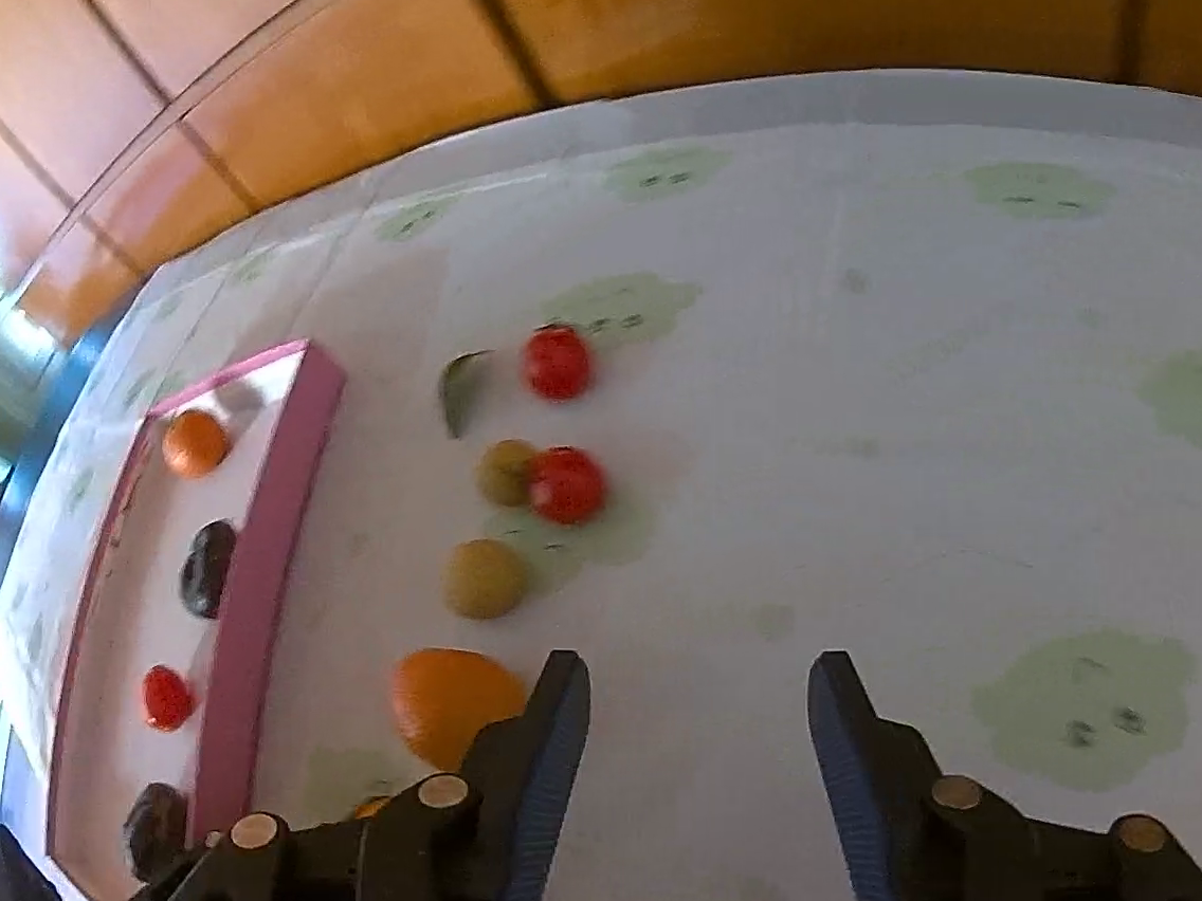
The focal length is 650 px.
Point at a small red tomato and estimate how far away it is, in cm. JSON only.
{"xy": [566, 483], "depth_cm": 21.0}
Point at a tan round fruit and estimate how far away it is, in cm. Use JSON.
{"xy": [485, 578], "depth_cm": 20.4}
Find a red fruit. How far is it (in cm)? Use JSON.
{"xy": [167, 698], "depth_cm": 21.6}
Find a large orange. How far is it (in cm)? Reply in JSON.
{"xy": [449, 693], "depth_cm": 16.8}
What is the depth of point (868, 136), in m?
0.275
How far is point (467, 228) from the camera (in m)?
0.331
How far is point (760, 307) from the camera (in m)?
0.243
